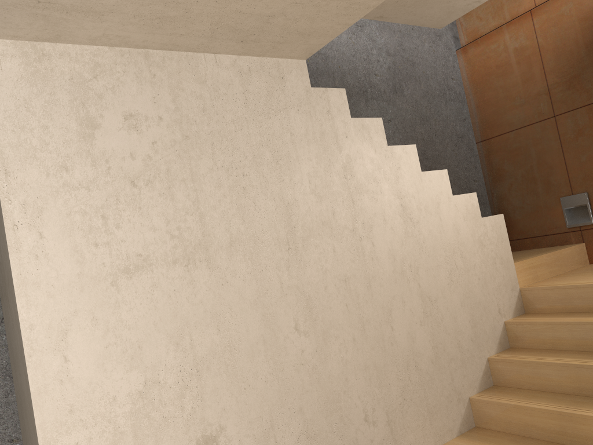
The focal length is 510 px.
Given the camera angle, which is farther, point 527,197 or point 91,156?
point 527,197

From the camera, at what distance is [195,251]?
2363 mm

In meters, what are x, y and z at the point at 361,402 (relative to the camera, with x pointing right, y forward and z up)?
(0.34, 2.74, -0.96)

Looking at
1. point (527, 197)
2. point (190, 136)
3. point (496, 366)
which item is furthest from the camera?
point (527, 197)

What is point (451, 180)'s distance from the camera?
467 centimetres

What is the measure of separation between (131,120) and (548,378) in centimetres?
270

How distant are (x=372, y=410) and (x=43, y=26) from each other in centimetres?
239

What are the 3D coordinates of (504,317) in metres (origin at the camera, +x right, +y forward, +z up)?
(1.42, 3.50, -0.65)

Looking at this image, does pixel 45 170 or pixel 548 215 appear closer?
pixel 45 170

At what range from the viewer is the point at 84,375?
203 cm

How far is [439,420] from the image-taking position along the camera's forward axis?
3026 millimetres

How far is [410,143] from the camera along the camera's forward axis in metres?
4.44

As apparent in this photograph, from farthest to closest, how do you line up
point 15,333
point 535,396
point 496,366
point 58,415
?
point 496,366 > point 535,396 > point 15,333 > point 58,415

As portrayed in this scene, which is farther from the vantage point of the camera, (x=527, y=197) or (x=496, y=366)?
(x=527, y=197)

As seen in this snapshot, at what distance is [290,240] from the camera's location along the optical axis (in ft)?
8.71

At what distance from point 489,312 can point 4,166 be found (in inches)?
115

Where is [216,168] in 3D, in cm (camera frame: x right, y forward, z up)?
(-39, 249, 26)

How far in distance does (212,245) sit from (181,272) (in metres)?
0.20

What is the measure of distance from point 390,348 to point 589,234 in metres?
2.33

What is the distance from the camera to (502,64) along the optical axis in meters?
4.62

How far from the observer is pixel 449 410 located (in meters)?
3.08

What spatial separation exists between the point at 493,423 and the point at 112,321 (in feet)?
7.53

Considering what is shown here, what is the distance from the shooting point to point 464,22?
500cm
